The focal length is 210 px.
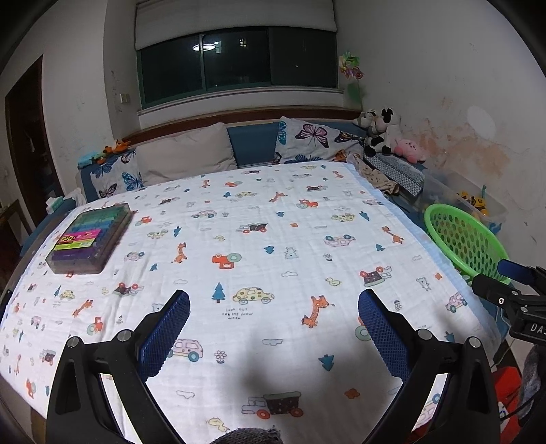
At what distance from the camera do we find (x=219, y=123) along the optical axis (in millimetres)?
1132

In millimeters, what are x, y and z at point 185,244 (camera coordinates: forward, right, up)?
(350, -154, -20)

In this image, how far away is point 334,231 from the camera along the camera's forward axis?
356 mm

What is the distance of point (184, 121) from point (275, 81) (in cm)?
102.8

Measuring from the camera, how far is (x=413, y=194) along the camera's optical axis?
3.038 feet

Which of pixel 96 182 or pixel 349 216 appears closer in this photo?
pixel 349 216

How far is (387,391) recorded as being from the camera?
0.465 feet

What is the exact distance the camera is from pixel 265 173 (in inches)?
23.27

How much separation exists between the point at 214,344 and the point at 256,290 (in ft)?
0.29

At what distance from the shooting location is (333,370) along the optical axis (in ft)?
0.57

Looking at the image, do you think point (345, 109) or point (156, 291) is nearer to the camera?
point (156, 291)

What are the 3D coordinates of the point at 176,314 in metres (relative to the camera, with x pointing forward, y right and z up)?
(0.090, -0.047, -0.040)

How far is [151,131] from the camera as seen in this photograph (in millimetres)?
1315

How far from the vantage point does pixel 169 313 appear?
3.27 inches

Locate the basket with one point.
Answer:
(468, 238)

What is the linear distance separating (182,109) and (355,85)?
5.351ft

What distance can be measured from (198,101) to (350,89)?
1.44 m

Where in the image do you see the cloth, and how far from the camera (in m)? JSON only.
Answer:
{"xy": [273, 221], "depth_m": 0.389}

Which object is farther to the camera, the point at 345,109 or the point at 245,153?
the point at 345,109
